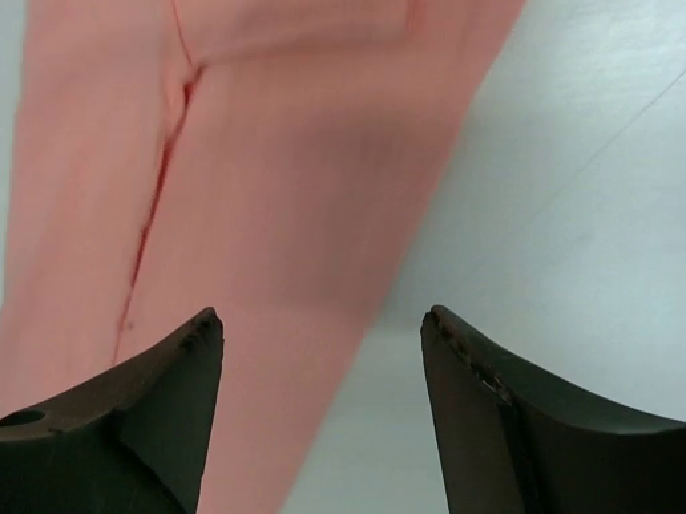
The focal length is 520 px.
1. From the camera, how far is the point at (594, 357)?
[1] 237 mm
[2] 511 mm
[1]
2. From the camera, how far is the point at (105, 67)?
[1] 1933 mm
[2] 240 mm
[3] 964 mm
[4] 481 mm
[2]
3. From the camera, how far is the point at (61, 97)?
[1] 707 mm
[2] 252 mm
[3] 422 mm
[2]
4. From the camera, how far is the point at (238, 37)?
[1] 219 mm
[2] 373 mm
[1]
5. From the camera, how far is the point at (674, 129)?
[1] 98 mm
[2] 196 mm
[2]
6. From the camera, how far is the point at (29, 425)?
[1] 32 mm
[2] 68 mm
[2]
